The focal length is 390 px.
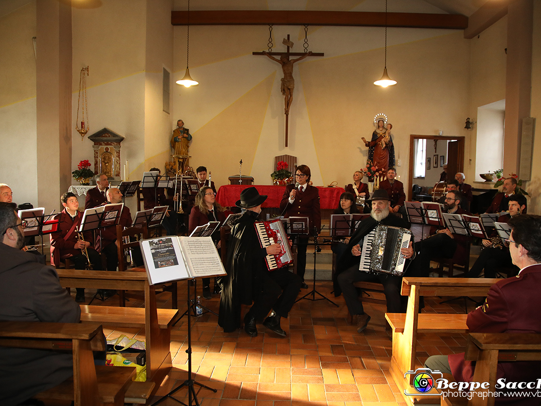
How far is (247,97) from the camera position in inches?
440

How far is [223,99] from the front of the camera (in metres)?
11.1

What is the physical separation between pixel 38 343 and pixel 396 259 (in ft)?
10.4

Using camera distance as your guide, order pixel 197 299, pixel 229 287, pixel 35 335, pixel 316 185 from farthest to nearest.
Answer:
pixel 316 185
pixel 197 299
pixel 229 287
pixel 35 335

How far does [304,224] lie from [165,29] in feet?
26.7

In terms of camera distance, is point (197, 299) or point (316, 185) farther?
point (316, 185)

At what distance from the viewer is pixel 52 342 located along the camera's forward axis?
6.52ft

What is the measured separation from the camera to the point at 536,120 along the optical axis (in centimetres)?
742

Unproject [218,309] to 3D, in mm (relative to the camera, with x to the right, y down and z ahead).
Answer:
(-624, 1282, 4689)

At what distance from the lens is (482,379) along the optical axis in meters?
1.97

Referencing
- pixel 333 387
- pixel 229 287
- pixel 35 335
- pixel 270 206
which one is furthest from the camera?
pixel 270 206

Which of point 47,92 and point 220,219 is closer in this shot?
point 220,219

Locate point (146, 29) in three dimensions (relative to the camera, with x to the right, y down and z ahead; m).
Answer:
(-2.91, -4.09, 9.23)

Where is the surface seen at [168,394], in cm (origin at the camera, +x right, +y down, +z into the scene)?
(-71, 133, 272)

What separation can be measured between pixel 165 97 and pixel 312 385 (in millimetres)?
9188

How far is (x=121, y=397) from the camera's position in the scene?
234 cm

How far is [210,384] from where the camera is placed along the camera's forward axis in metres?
3.03

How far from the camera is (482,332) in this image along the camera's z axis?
2064 millimetres

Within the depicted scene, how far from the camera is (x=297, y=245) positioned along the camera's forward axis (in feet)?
17.4

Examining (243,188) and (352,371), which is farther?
(243,188)

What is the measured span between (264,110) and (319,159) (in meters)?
2.13

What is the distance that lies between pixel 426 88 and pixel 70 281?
1067cm

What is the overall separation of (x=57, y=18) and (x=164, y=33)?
103 inches
